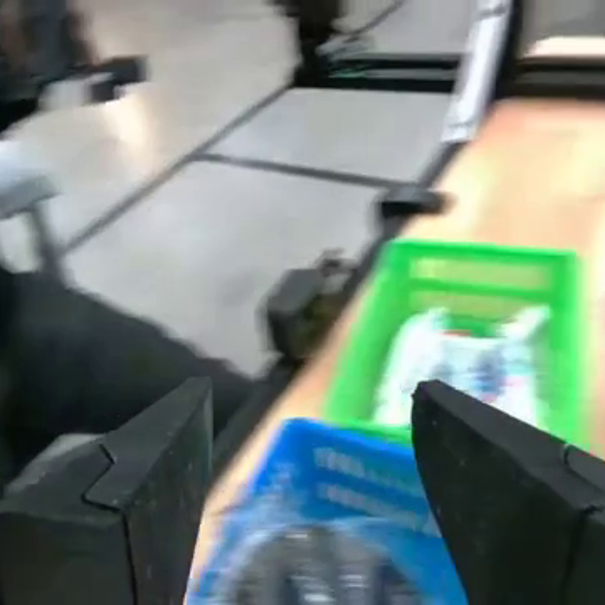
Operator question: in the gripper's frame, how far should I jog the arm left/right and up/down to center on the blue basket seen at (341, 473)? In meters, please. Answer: Right 0.031 m and down 0.114 m
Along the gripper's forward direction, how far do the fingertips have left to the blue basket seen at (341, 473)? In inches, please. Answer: Approximately 4.8 in
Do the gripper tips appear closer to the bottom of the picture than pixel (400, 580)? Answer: No
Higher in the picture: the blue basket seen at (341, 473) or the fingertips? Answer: The fingertips
